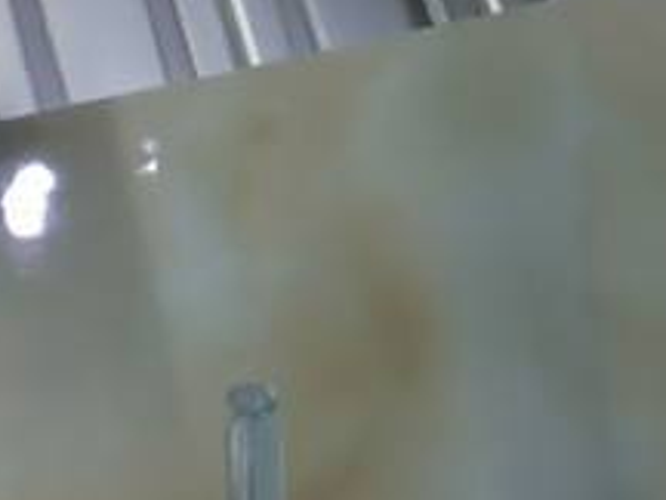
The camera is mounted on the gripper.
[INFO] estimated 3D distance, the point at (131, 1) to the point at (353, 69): 2.8 inches
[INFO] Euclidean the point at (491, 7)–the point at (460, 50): 0.8 inches
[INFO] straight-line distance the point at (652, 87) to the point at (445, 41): 2.6 inches
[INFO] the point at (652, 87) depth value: 17.2 inches
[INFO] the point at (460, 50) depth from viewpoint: 17.0 inches
